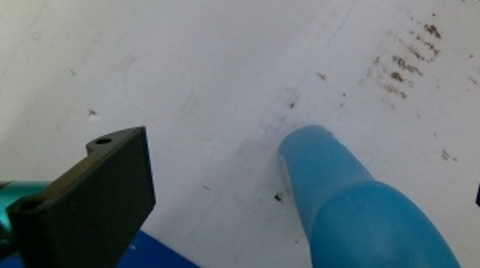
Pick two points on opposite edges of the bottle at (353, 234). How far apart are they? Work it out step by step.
Physical size ~ 4.4 cm
Edges: (310, 248), (423, 214)
Apparent size = sqrt((423 - 310)**2 + (248 - 214)**2) = 118 px
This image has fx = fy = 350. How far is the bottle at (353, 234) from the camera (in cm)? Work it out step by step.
Distance = focal length * physical size / apparent size = 350 * 4.4 / 118 = 13.1 cm
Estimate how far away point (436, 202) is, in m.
0.297
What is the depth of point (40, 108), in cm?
25.1
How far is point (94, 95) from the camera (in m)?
0.254
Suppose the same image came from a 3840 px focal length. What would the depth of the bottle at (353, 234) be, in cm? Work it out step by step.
Distance = focal length * physical size / apparent size = 3840 * 4.4 / 118 = 143.2 cm
